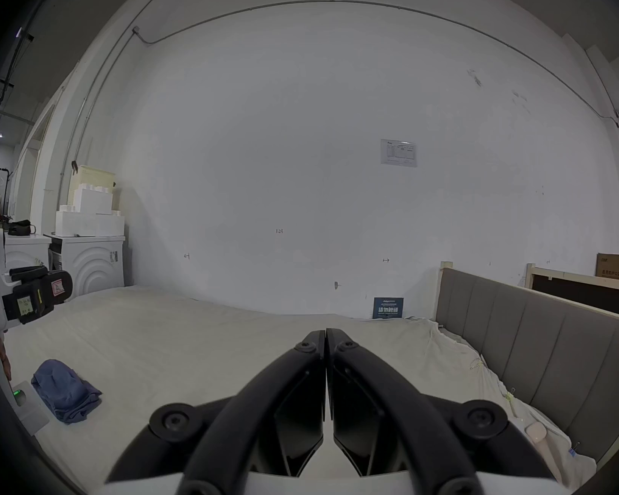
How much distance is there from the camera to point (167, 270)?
1332 millimetres

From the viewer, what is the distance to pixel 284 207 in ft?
3.960

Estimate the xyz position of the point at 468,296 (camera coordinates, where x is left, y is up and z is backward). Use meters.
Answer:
(-0.663, -0.215, -0.729)

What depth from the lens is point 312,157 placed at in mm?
1173

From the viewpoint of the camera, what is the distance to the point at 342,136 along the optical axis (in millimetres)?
1145

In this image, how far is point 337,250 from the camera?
1.181 metres

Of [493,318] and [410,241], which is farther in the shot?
[410,241]

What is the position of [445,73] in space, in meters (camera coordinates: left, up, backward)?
(-0.965, 1.275, -1.005)

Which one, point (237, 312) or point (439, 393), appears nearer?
point (439, 393)

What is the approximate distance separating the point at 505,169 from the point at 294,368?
1736 mm

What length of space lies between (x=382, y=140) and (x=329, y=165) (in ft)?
1.167

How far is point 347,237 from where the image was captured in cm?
117.1

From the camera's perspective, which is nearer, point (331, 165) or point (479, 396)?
point (479, 396)

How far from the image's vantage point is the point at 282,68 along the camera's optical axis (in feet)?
3.822

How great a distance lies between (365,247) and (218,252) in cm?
88.4

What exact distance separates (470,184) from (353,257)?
889 millimetres

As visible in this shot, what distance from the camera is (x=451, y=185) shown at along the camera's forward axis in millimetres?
1074

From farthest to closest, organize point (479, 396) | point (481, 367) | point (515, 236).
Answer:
point (515, 236) > point (481, 367) > point (479, 396)

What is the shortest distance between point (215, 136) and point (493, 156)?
1.913 metres

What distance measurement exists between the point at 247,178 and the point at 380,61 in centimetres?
123.7

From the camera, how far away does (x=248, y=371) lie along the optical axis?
59.5 centimetres

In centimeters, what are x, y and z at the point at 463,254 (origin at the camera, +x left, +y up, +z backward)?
(-93.5, -5.2, -108.4)

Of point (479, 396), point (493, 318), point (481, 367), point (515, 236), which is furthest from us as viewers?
point (515, 236)
